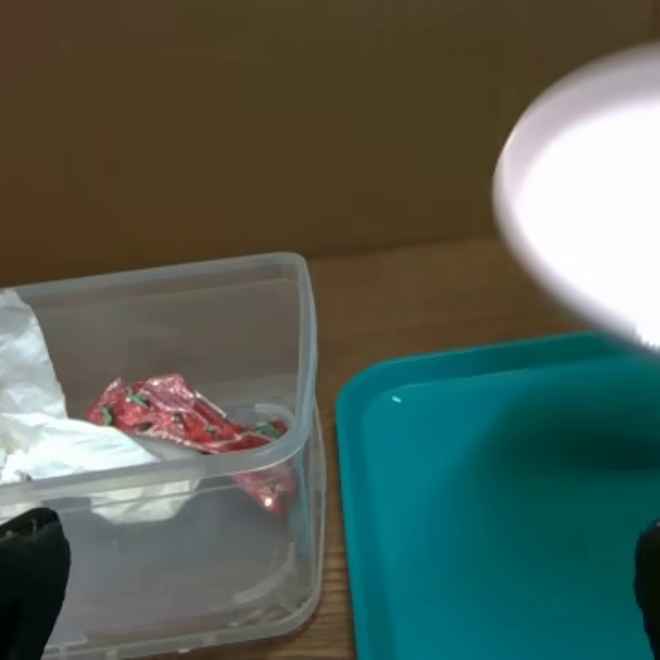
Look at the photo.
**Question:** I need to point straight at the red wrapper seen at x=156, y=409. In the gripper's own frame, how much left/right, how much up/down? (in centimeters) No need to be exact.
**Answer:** Move the gripper 12 cm to the left and 12 cm down.

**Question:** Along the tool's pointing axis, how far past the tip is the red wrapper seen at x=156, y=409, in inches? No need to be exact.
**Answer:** 9 in more.

